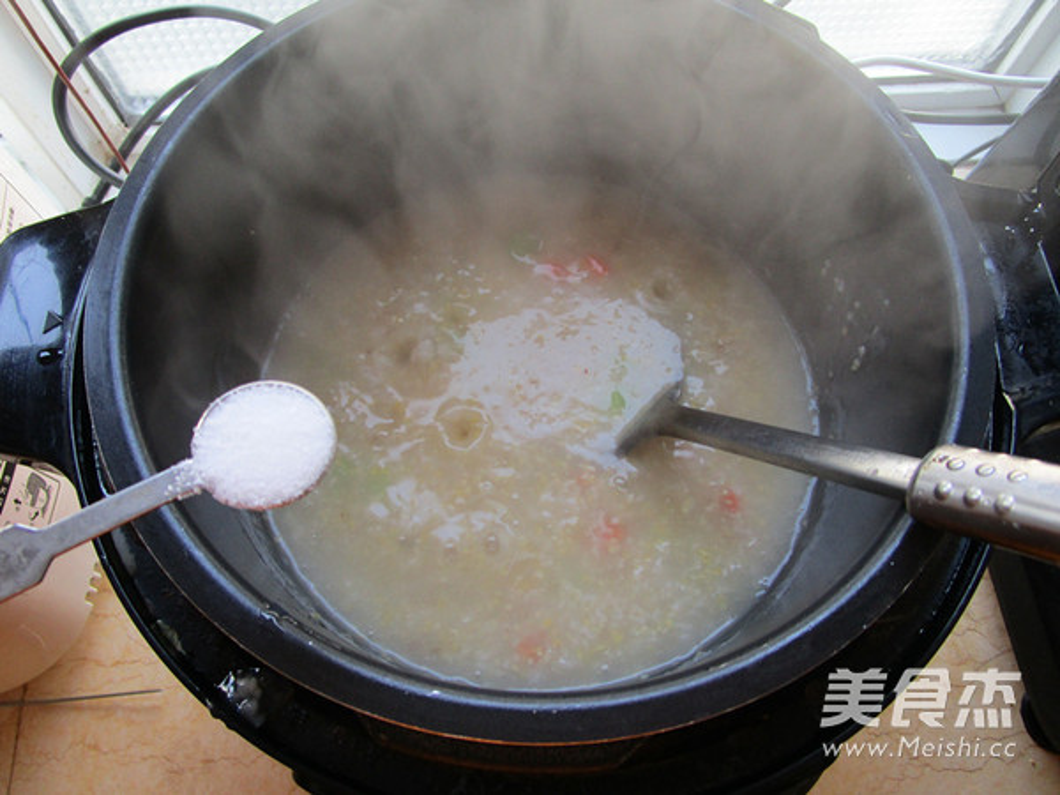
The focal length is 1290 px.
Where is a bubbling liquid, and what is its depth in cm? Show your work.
Location: (532, 430)
Endpoints: (378, 223), (696, 647)
Size in the image = √((696 − 378)² + (647 − 223)²) = 530 px
Actual size ≈ 19.0 cm
Depth = focal length × actual size ÷ size in the image = 1290 × 19.0 ÷ 530 = 46.2 cm
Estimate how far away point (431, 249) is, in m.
0.509
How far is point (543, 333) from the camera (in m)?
0.486
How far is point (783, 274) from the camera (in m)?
0.496
